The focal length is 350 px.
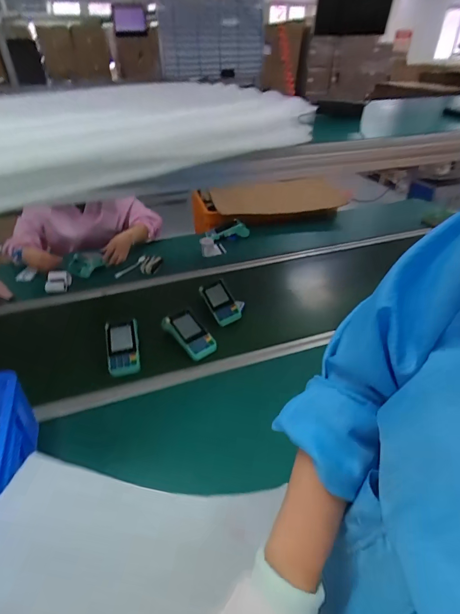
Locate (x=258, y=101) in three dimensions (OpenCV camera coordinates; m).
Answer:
(0.053, -0.384, 0.651)

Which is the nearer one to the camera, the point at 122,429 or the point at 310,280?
the point at 122,429

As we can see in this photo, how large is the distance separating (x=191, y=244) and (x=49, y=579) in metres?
1.085

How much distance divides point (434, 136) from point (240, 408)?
748mm

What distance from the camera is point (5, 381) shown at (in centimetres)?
62.6

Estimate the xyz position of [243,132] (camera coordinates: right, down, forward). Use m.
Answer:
(0.022, -0.294, 0.586)

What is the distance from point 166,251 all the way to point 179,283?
0.678 ft

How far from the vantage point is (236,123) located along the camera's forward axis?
23.34 inches

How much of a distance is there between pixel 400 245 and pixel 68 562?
154.6 centimetres

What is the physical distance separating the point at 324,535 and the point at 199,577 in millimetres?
200

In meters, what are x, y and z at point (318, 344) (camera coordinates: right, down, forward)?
(0.241, 0.101, 0.945)

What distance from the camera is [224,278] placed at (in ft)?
4.185

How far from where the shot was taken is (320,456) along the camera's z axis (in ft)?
1.082

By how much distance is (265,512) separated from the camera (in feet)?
1.485

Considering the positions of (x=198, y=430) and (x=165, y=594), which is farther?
(x=198, y=430)

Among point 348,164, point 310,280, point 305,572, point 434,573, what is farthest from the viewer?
point 310,280

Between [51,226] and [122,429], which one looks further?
[51,226]

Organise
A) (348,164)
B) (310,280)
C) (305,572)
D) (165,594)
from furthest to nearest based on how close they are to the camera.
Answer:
(310,280) > (348,164) > (165,594) > (305,572)

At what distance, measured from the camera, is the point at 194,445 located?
759mm

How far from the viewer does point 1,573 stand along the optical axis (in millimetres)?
407

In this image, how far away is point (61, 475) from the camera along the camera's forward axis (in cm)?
48.7

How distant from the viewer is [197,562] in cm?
44.0

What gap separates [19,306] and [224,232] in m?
0.791
